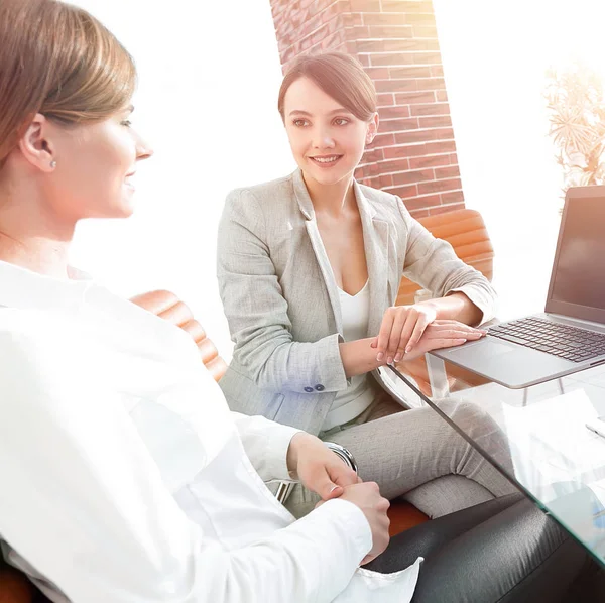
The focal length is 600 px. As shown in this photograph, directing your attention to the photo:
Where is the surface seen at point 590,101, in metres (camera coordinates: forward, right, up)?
(2.96, 1.42, 0.99)

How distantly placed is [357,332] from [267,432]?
579mm

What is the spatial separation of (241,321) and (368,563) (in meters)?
0.68

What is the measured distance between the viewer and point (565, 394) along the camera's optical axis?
0.99 meters

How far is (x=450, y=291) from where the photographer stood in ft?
4.99

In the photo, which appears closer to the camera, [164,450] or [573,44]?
[164,450]

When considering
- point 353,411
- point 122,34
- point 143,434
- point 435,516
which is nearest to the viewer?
point 143,434

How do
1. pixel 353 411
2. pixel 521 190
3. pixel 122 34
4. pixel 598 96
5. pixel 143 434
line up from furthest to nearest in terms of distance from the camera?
pixel 521 190 > pixel 122 34 > pixel 598 96 > pixel 353 411 > pixel 143 434

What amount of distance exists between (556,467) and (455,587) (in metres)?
0.21

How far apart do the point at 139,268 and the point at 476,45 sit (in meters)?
2.82

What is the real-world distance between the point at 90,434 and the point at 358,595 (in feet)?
1.33

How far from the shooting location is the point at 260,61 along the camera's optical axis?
14.0 ft

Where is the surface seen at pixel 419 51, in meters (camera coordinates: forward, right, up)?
(3.87, 0.76, 1.61)

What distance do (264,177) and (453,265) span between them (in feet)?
9.62

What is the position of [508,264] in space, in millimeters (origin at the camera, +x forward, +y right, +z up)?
(2775, 956, 171)

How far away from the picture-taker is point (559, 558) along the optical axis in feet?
2.74

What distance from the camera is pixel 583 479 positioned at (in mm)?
761

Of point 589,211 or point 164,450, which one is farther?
point 589,211

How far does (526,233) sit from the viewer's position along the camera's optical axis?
4699mm

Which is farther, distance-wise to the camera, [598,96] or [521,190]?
[521,190]

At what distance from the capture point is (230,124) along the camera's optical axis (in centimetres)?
424

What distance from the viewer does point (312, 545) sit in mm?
671

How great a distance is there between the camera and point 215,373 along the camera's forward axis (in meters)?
1.92
